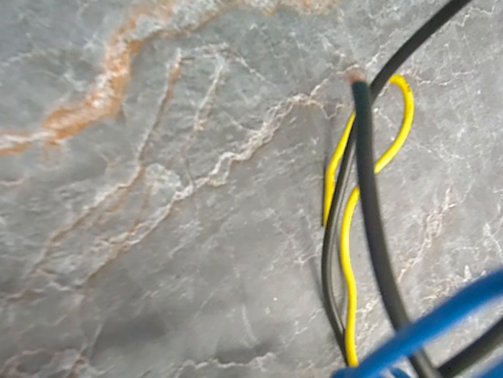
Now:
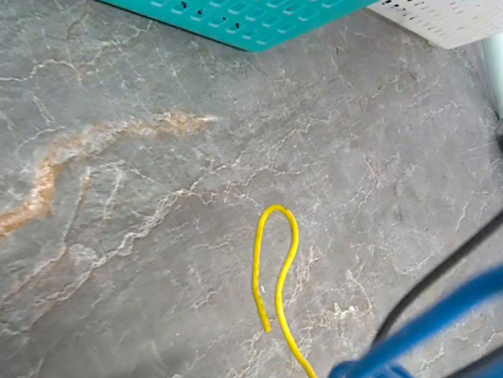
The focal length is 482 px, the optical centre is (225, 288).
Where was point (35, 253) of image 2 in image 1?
[99, 173]
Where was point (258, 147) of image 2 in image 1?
[401, 41]
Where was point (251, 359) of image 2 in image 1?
[361, 336]
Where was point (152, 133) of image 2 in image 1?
[269, 5]
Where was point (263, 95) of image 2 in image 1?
out of view
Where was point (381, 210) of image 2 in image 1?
out of view
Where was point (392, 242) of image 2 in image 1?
out of view
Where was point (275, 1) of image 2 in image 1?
out of view
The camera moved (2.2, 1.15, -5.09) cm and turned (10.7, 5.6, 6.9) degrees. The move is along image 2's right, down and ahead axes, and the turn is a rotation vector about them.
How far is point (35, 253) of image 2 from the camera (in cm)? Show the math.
Match in image 1: (99, 173)
Lens distortion: small, but non-square pixels can throw off triangulation
Depth ≈ 16.4 cm
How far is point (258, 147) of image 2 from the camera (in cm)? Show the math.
Match in image 1: (401, 41)
Lens distortion: small, but non-square pixels can throw off triangulation
Depth ≈ 25.1 cm
